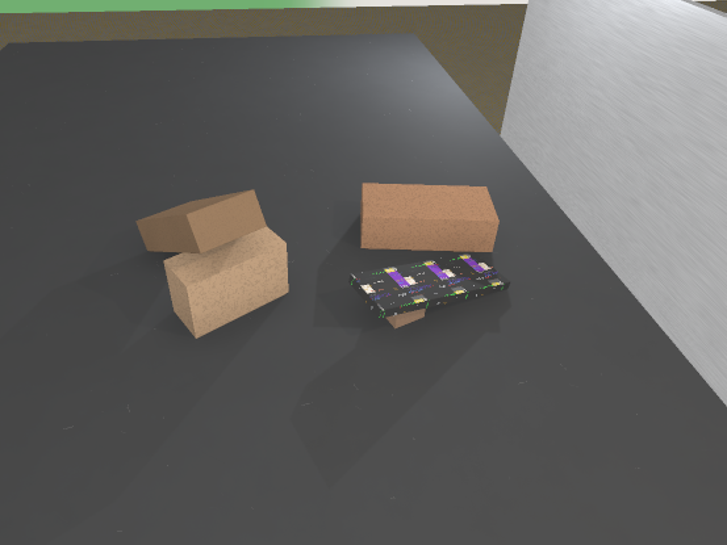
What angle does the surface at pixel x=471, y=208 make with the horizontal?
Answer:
0°
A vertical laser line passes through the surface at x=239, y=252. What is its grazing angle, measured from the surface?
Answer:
90°
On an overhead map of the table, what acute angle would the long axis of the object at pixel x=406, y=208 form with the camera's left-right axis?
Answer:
1°
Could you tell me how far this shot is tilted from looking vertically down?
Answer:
50°
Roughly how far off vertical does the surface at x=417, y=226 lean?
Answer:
0°
